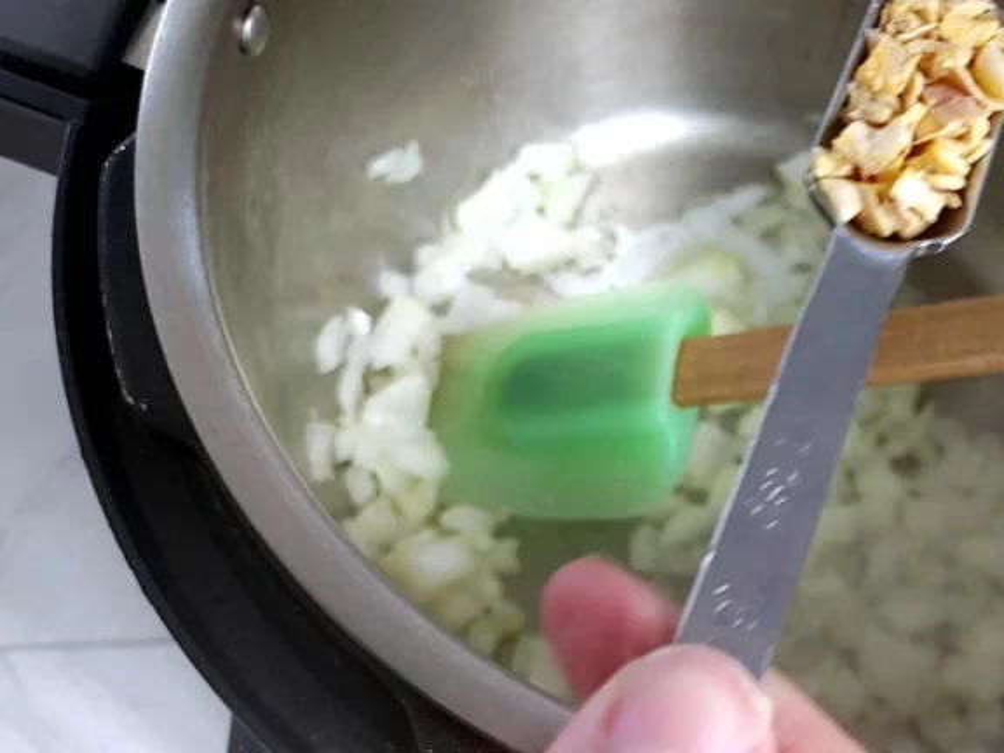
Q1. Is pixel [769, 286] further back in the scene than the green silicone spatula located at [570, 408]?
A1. yes

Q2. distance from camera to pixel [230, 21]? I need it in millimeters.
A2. 354 millimetres

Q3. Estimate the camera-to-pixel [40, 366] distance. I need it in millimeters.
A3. 465 millimetres

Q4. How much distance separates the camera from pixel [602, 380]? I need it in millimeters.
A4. 430 millimetres

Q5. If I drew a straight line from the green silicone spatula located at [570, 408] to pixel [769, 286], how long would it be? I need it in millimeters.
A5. 90 millimetres

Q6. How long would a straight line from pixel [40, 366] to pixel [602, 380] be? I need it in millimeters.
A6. 152 millimetres

